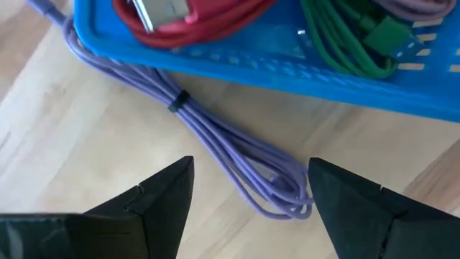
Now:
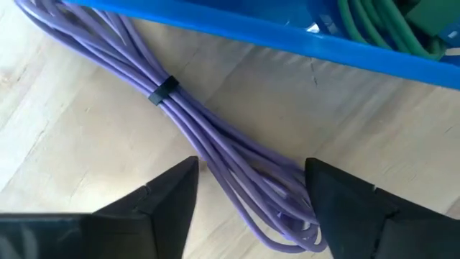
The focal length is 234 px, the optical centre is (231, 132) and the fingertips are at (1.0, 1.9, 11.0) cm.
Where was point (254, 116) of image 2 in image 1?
[248, 117]
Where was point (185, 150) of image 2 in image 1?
[193, 144]
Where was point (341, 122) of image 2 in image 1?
[316, 122]
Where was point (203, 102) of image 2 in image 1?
[209, 106]
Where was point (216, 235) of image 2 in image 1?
[222, 208]
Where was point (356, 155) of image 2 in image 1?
[329, 147]
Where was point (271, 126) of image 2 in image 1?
[262, 124]
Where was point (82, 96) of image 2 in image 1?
[113, 104]
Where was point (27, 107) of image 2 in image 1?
[71, 113]
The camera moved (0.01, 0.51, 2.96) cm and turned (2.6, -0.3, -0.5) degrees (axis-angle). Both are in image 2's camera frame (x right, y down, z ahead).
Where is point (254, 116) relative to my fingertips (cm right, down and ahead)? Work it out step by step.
In image 1: (248, 117)
Lens distortion: small
With the camera's turn undone = (248, 117) rotated by (-2.6, 0.3, 0.5) degrees = (249, 128)
Disparity in y = 128 - 116 = 12 px
Pixels from centre = 128 - 132 = -4 px
Depth = (focal length * move down - pixels from centre * move ahead) / disparity = (234 * 0.51 - (-4) * 2.96) / 12 = (119.34 - (-11.84)) / 12 = 131.18 / 12 = 10.9 cm
Right of the camera = (x - centre x) * depth / focal length = (254 - 231) * 10.9 / 234 = 1.1 cm
Down from the camera = (y - centre y) * depth / focal length = (116 - 132) * 10.9 / 234 = -0.7 cm
Offset = (right, down, depth) - fingertips = (1.1, -0.7, 10.9) - (1.0, 1.9, 11.0) = (0.1, -2.6, -0.1) cm
Between the fingers? no
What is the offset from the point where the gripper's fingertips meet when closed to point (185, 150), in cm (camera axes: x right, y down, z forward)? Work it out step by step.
In image 1: (193, 144)
Lens distortion: small
With the camera's turn undone = (193, 144) rotated by (-2.6, 0.3, 0.5) degrees = (194, 154)
Disparity in x = 194 - 185 = 9 px, too small to triangulate
Depth ~ 10.4 cm
Right of the camera = (x - centre x) * depth / focal length = (185 - 231) * 10.4 / 234 = -2.0 cm
Down from the camera = (y - centre y) * depth / focal length = (150 - 132) * 10.4 / 234 = 0.8 cm
Offset = (right, down, depth) - fingertips = (-2.0, 0.8, 10.4) - (1.0, 1.9, 11.0) = (-3.0, -1.1, -0.6) cm
Between the fingers? maybe
